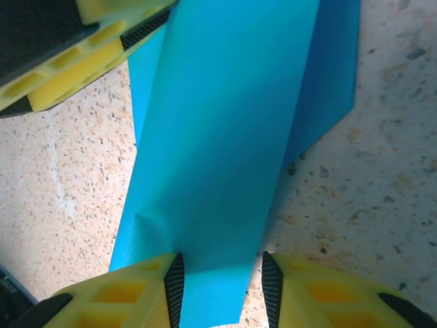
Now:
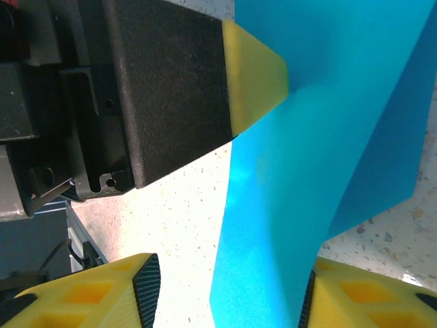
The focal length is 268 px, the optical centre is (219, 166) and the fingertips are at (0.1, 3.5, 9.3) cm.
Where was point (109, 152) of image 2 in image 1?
out of view
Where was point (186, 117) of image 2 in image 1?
out of view
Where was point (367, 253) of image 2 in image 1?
[302, 197]
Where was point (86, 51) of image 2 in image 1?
out of view
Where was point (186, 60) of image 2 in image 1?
out of view
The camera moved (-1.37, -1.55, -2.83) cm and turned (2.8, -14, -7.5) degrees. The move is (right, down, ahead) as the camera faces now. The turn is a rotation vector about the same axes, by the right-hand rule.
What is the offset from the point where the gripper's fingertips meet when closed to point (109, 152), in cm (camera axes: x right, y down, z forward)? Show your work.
Match in image 1: out of view, so can't triangulate
Depth ≈ 9.2 cm
Right of the camera = (x - centre x) · depth / focal length = (109 - 219) · 9.2 / 268 = -3.8 cm
Down from the camera = (y - centre y) · depth / focal length = (152 - 166) · 9.2 / 268 = -0.5 cm
Offset = (right, down, depth) - fingertips = (-3.8, -0.5, 9.2) - (0.1, 3.5, 9.3) = (-3.9, -4.0, -0.1) cm
Between the fingers? no
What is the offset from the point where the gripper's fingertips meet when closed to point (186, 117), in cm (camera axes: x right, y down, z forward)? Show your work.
Match in image 1: out of view, so can't triangulate
Depth ≈ 7.9 cm
Right of the camera = (x - centre x) · depth / focal length = (186 - 219) · 7.9 / 268 = -1.0 cm
Down from the camera = (y - centre y) · depth / focal length = (117 - 166) · 7.9 / 268 = -1.4 cm
Offset = (right, down, depth) - fingertips = (-1.0, -1.4, 7.9) - (0.1, 3.5, 9.3) = (-1.1, -4.9, -1.4) cm
Between the fingers? no
